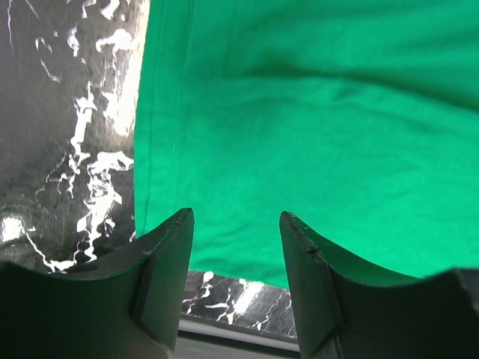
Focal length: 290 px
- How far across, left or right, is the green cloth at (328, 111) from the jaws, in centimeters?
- 5.7 cm right
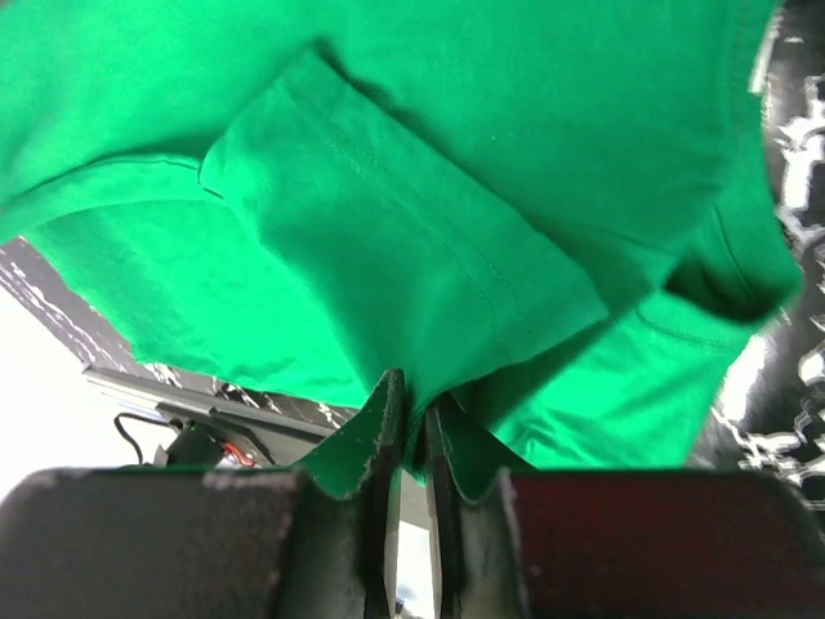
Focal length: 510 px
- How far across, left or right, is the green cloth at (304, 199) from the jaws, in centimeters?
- 4.8 cm left
